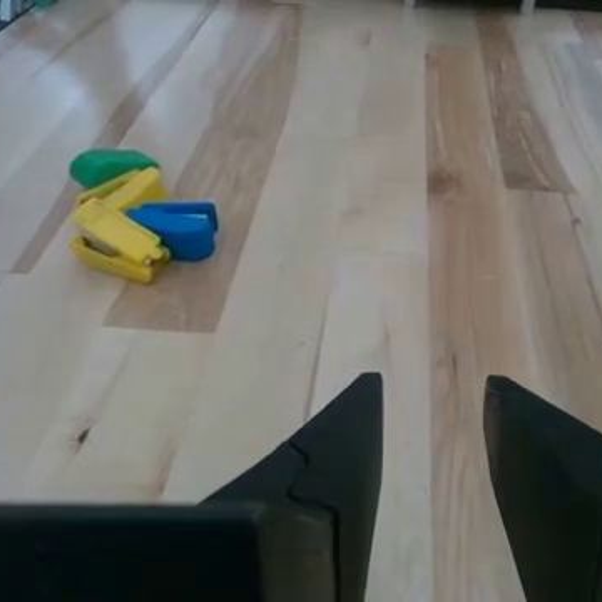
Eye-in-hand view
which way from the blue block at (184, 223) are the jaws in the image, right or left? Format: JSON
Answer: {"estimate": "right"}
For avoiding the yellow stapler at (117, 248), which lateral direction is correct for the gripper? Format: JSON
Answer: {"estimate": "right"}
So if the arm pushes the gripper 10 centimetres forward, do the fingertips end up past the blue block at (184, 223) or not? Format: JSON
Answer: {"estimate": false}
